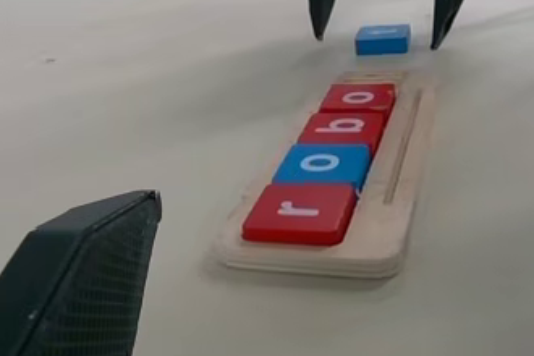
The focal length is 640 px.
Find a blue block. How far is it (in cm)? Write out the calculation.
Pixel: (309, 164)
Endpoints: (281, 161), (368, 167)
Size in pixels = √((368 − 281)² + (167 − 161)²) = 87 px
Real size ≈ 3.4 cm
Depth = focal length × real size ÷ size in pixels = 640 × 3.4 ÷ 87 = 25.0 cm
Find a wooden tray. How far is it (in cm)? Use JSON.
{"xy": [371, 253], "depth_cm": 19.2}
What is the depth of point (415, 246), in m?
0.207
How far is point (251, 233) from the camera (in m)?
0.204
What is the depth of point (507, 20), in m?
0.403
